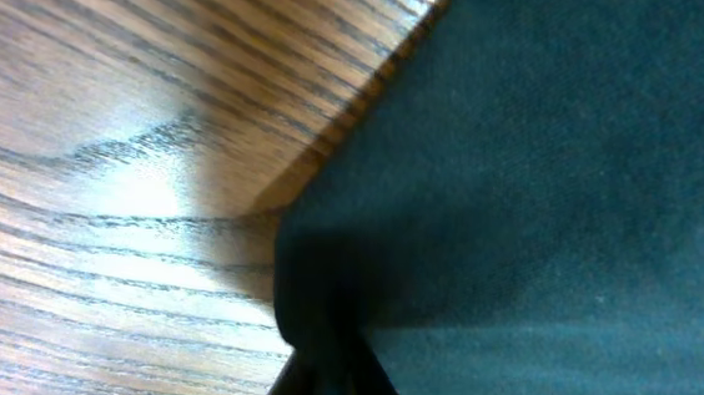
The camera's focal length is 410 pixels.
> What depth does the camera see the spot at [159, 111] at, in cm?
~6.4 centimetres
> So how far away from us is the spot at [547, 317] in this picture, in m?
~0.089 metres
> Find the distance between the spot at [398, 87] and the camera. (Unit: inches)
~2.5 inches
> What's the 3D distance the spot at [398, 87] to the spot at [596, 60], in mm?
~30 millimetres
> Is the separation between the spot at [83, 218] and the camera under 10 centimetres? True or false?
true
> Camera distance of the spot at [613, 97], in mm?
~66 millimetres
